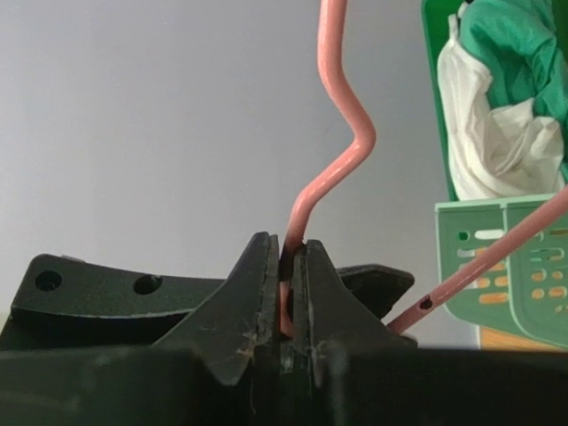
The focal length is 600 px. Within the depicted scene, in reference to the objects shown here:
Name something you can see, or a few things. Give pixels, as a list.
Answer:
- wire (341, 14)

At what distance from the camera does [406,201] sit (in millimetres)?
921

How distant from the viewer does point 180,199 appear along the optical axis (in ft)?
2.69

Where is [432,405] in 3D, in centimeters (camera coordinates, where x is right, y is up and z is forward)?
(0.8, -1.0, 3.3)

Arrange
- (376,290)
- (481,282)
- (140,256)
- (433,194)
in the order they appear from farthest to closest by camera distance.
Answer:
(433,194) > (140,256) > (481,282) > (376,290)

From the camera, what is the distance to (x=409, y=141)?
3.039 feet

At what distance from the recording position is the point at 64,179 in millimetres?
776

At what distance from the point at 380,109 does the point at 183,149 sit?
309 millimetres

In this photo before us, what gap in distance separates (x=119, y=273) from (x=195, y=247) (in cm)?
63.4

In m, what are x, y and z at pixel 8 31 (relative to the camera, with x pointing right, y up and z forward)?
(-0.356, 0.236, 0.762)

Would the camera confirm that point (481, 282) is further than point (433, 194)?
No

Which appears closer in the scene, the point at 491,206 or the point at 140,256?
the point at 491,206

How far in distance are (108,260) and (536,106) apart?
1.807ft

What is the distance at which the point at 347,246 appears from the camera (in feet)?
2.92

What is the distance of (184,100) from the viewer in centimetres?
82.6

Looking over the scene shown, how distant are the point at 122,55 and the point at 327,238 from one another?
387mm

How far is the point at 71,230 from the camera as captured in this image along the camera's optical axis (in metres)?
0.78

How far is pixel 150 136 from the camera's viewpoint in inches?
31.91
